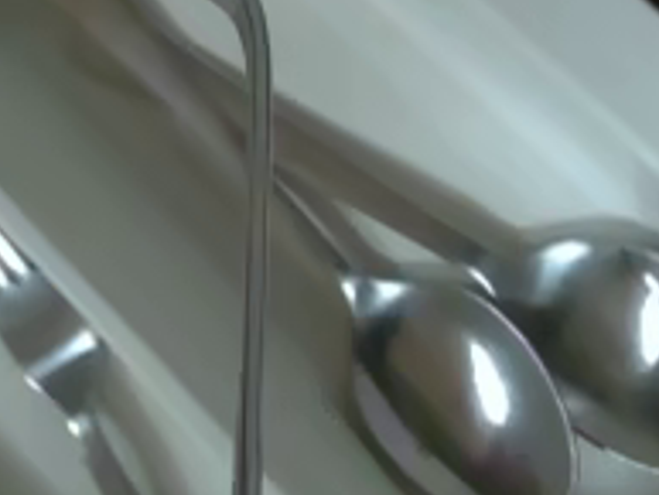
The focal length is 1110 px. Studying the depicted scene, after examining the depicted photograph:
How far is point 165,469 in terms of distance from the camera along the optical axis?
27.8cm

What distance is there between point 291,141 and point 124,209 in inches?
1.72

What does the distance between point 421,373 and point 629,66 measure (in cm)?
8.1

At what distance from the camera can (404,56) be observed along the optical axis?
26.3 cm

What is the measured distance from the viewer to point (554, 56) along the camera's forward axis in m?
0.205

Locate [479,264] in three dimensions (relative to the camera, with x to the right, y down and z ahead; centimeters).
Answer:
(3.3, 0.4, 25.3)

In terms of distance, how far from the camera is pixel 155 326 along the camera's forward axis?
238mm

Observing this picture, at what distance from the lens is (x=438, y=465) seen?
0.794 ft

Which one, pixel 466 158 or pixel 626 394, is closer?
pixel 626 394

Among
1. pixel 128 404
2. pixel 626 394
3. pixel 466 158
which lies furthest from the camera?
pixel 128 404

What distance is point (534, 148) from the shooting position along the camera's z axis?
25.4 centimetres

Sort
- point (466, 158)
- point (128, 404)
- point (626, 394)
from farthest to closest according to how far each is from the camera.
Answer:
point (128, 404) > point (466, 158) > point (626, 394)

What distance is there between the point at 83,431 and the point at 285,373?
64mm

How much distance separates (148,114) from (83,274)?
2.30 inches

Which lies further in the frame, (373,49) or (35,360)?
(35,360)

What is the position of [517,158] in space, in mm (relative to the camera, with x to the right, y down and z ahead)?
(42, -20, 256)

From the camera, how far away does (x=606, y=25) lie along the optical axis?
203mm

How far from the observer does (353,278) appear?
0.866 feet

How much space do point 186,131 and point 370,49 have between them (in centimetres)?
5.1

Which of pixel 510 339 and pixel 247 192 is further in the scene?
pixel 247 192

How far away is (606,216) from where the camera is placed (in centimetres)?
25.0

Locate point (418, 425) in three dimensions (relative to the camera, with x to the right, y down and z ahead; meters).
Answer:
(0.019, 0.038, 0.244)

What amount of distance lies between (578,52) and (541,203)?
2.22 inches
